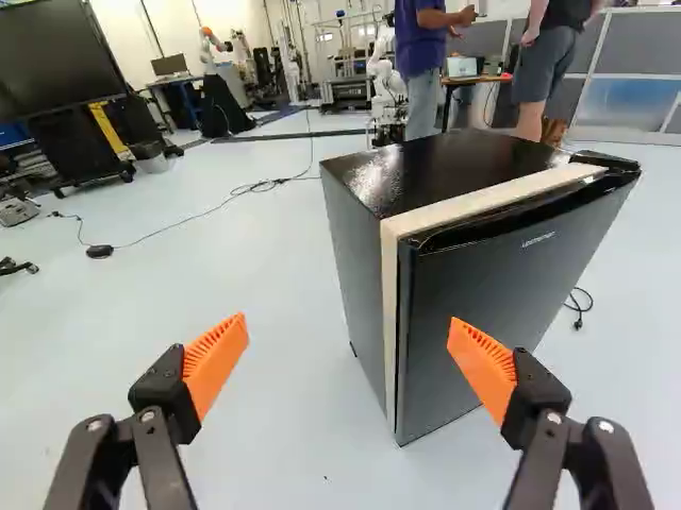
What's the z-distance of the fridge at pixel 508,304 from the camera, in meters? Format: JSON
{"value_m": 0.505}

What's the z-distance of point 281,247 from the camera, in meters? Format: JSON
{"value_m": 1.811}

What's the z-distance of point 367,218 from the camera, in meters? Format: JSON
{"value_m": 0.430}

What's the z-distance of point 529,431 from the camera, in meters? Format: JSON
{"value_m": 0.103}

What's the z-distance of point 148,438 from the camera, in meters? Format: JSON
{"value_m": 0.094}

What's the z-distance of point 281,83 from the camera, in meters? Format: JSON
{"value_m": 7.002}

